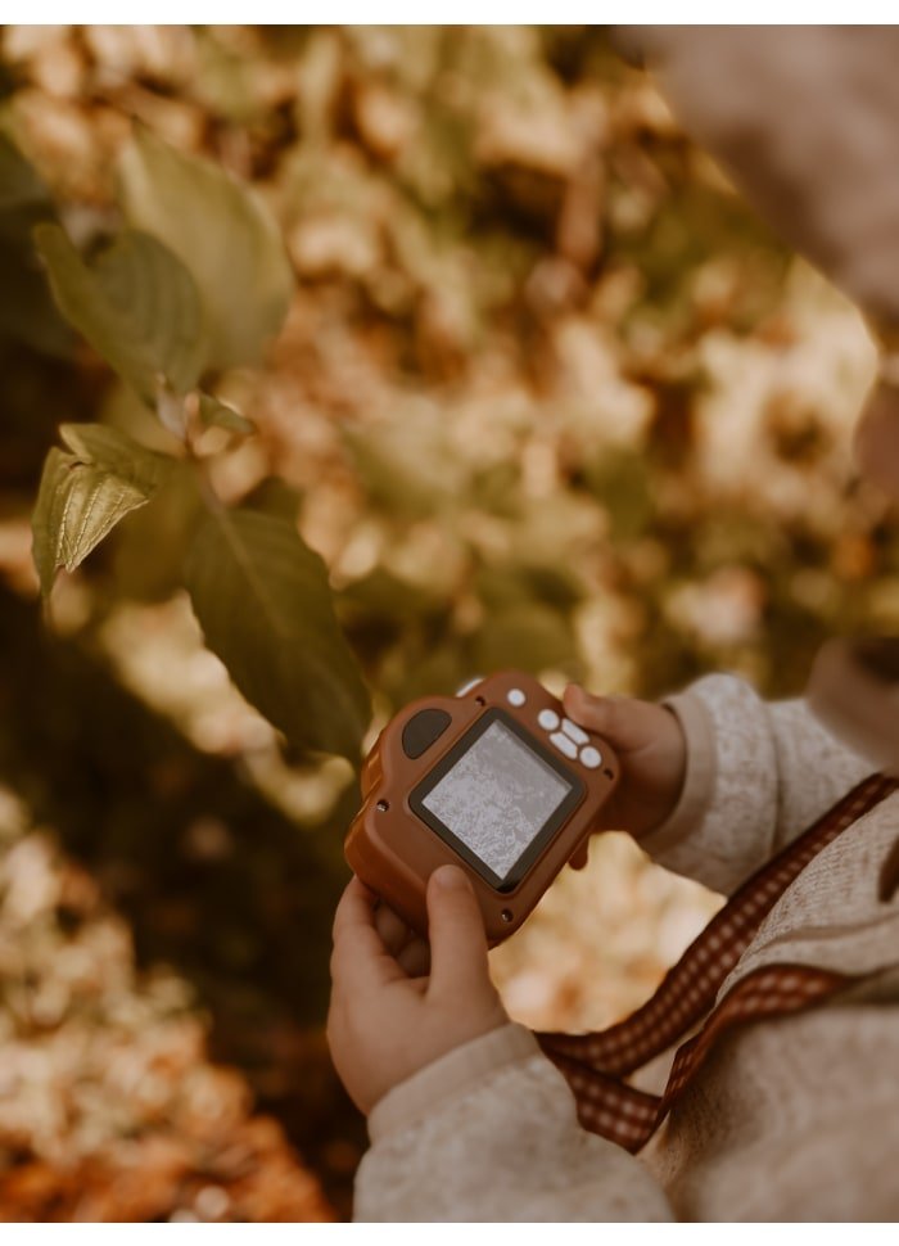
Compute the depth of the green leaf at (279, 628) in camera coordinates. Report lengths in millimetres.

461 mm or so.

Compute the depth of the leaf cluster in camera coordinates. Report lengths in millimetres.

472 mm or so.

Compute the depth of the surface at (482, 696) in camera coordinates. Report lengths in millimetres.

454 mm or so.

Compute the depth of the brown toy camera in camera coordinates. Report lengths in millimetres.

435 mm or so.

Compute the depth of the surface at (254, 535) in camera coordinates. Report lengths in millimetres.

469 mm or so.

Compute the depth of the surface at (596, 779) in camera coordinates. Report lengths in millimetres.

453 mm or so.

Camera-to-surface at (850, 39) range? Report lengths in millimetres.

346 mm, roughly.

